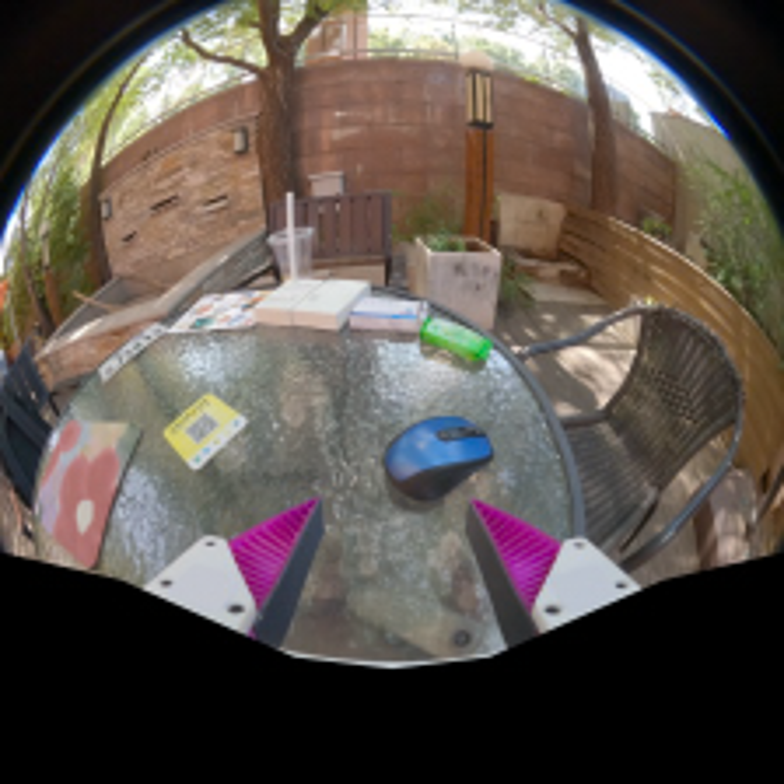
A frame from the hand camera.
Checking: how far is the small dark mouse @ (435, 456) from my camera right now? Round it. about 0.22 meters
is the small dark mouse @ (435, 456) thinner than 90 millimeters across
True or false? true
